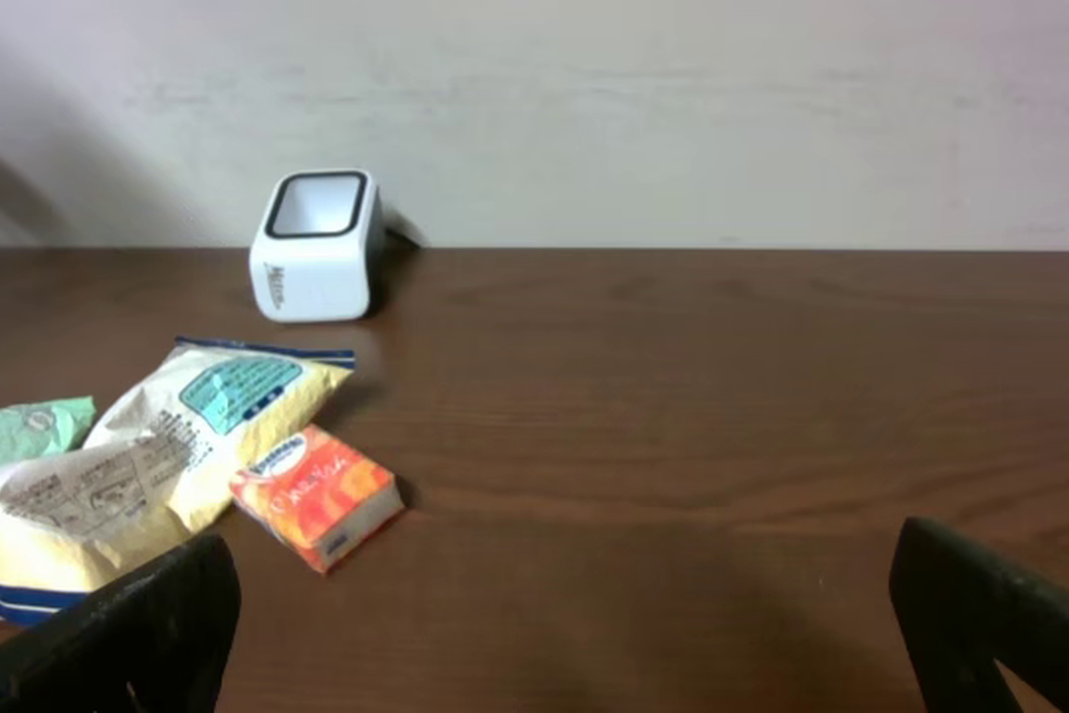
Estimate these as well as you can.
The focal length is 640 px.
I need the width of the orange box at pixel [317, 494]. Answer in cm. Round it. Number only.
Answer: 5
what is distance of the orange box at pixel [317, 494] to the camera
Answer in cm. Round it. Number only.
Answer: 30
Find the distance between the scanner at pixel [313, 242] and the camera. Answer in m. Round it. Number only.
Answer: 0.48
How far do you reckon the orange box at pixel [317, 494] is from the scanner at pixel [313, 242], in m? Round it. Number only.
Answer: 0.25
